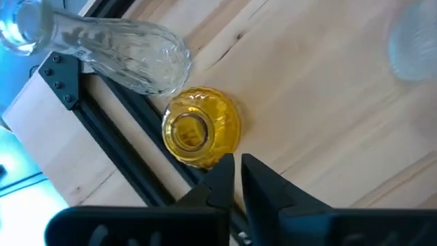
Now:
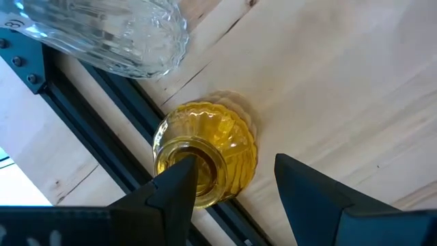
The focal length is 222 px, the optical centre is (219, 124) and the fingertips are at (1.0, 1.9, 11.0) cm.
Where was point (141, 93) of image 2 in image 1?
[153, 108]
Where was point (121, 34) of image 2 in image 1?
[141, 60]
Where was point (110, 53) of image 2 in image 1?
[132, 73]
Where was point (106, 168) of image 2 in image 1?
[122, 171]
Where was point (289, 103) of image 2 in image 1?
[272, 109]
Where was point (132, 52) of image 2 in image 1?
[148, 73]
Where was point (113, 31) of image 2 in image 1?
[135, 58]
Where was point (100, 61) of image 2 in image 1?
[124, 79]
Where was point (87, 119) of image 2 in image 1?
[108, 130]
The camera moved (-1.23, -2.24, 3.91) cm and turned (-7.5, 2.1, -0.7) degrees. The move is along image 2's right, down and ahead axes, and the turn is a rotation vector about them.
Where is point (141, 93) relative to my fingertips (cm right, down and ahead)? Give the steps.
Match in image 1: (153, 108)
Lens distortion: small
With the camera's turn undone = (153, 108) rotated by (7.5, -2.1, 0.7) degrees = (143, 77)
Shift in y = 77 - 93 = -16 px
Pixels from centre = 77 - 124 = -47 px
Depth = (focal length * move down - pixels from centre * move ahead) / shift = (222 * (-2.24) - (-47) * 3.91) / (-16) = (-497.28 - (-183.77)) / (-16) = -313.51 / (-16) = 19.6 cm
Right of the camera = (x - centre x) * depth / focal length = (141 - 219) * 19.6 / 222 = -6.9 cm
Down from the camera = (y - centre y) * depth / focal length = (93 - 124) * 19.6 / 222 = -2.7 cm
From the fingertips = (right, down, depth) - fingertips = (-6.9, -2.7, 19.6) - (1.0, 1.9, 11.0) = (-7.9, -4.6, 8.6) cm
Between the fingers? no
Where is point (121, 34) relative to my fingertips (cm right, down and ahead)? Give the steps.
Match in image 1: (141, 60)
Lens distortion: small
With the camera's turn undone = (141, 60) rotated by (7.5, -2.1, 0.7) degrees = (129, 25)
Shift in y = 25 - 34 = -9 px, too small to triangulate
Depth ~ 12.2 cm
Right of the camera = (x - centre x) * depth / focal length = (121 - 219) * 12.2 / 222 = -5.4 cm
Down from the camera = (y - centre y) * depth / focal length = (34 - 124) * 12.2 / 222 = -4.9 cm
From the fingertips = (right, down, depth) - fingertips = (-5.4, -4.9, 12.2) - (1.0, 1.9, 11.0) = (-6.4, -6.8, 1.2) cm
Between the fingers? no
